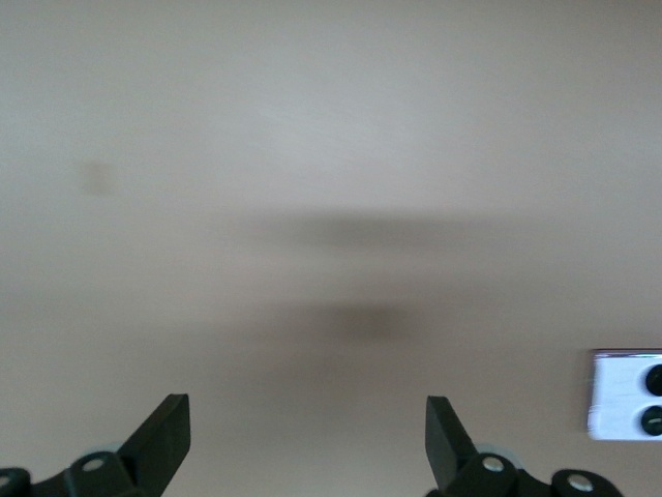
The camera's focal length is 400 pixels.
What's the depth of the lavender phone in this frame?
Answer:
Roughly 0.371 m.
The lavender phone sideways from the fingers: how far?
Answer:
Right: 0.283 m.
